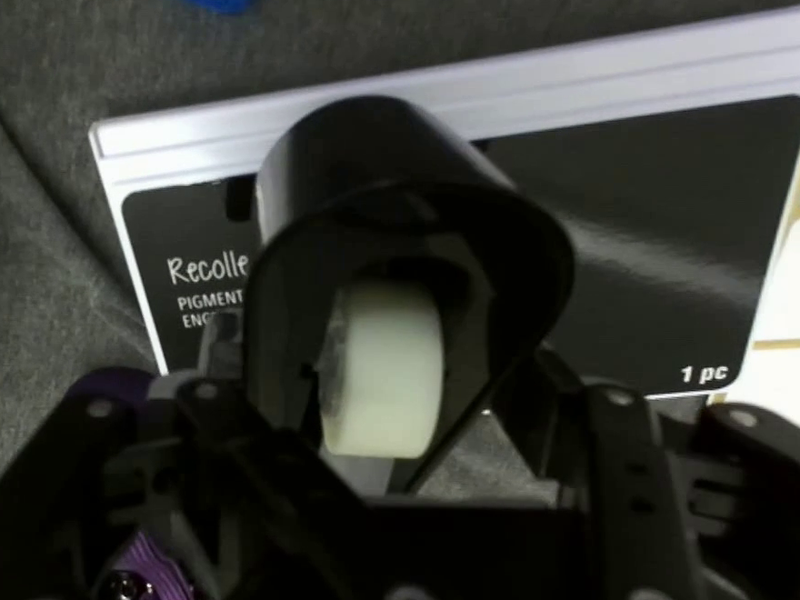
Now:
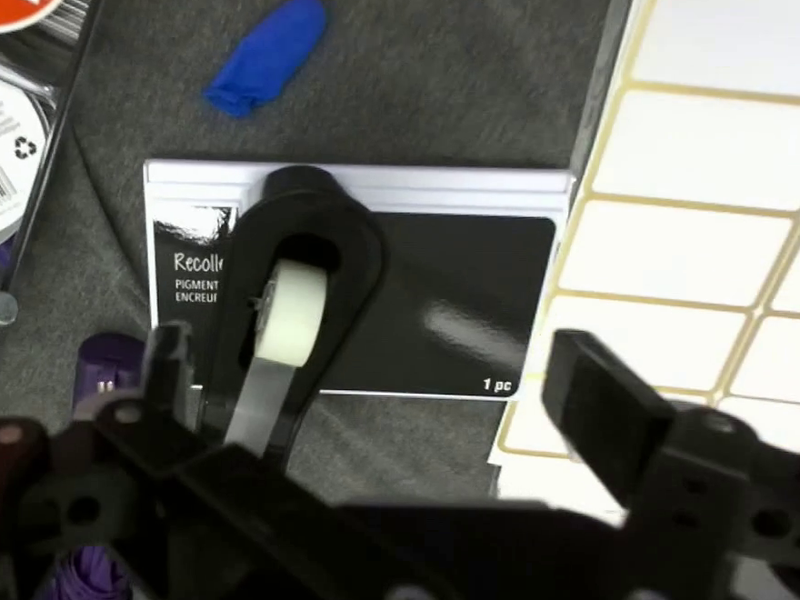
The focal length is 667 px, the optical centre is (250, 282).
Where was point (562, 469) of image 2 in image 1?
hidden
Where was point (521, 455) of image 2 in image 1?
hidden
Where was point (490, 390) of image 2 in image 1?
[692, 382]
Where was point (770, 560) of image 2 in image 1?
on the gripper
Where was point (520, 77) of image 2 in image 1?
out of view
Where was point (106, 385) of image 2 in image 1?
hidden
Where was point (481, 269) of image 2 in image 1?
[673, 200]
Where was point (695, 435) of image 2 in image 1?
on the gripper
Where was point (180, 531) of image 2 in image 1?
on the gripper
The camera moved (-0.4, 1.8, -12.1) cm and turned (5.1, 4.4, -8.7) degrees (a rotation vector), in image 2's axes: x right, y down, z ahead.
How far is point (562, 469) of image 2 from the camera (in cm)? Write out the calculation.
In image 1: hidden, so can't triangulate
Depth by eye ≈ 39.2 cm
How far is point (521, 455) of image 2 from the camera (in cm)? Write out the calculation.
In image 1: hidden, so can't triangulate
Depth by eye ≈ 38.8 cm
